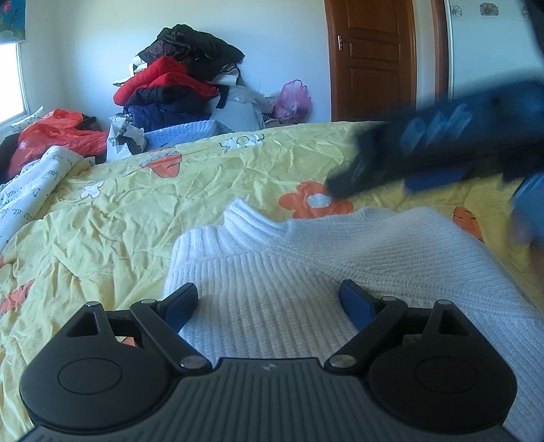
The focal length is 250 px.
(1) how far away is the orange plastic bag at column 58, row 136 from the camera in this shot
Tell me briefly.
Solution: 605 millimeters or so.
(2) does the camera sit more than 460 millimeters from the yellow flowered bedspread at column 136, row 211
Yes or no?
Solution: no
(3) What's the distance between the orange plastic bag at column 58, row 136 and the brown wooden door at column 371, row 58? Tell me briefly.
Solution: About 2365 millimeters.
